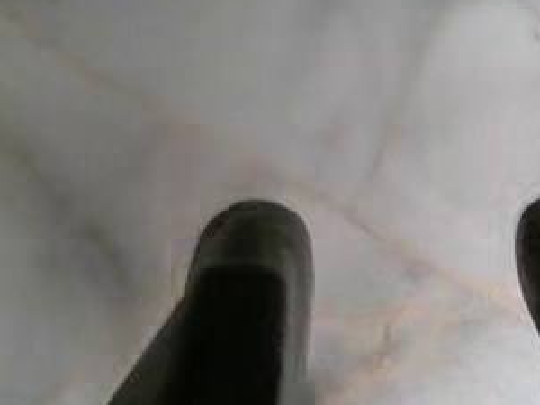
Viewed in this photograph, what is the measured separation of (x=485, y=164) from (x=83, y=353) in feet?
1.30

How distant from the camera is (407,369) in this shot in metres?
0.63

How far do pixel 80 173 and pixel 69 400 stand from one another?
0.20m

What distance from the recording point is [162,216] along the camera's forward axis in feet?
2.16

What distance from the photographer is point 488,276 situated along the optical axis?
25.08 inches

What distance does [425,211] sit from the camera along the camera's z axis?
25.48 inches

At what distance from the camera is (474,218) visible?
644 mm

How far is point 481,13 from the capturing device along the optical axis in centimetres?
66.8

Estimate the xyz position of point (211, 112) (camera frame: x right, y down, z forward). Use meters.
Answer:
(-0.052, -0.082, 0.669)

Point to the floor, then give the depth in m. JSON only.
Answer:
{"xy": [9, 141], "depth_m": 0.674}

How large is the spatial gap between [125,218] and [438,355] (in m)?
0.30

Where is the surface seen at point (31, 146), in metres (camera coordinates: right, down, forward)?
(-0.215, -0.050, 0.672)

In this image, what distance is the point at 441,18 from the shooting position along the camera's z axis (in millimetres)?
669

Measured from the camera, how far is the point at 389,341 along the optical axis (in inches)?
24.99

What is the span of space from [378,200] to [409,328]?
0.12 meters
